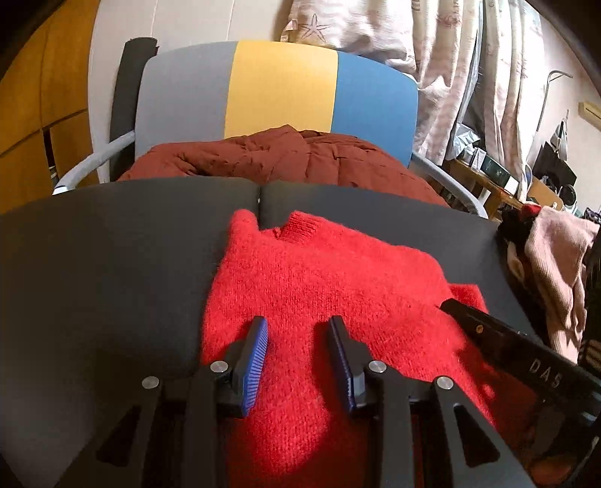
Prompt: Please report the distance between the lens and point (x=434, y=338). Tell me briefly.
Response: Point (x=434, y=338) sits about 4.3 inches away.

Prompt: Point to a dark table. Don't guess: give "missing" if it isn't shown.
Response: (x=101, y=263)

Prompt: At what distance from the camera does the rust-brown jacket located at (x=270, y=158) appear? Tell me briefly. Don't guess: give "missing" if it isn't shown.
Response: Its depth is about 18.8 inches.

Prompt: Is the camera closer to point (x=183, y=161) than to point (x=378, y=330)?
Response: No.

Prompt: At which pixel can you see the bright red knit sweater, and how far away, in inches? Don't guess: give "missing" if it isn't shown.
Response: (x=330, y=285), 5.7 inches

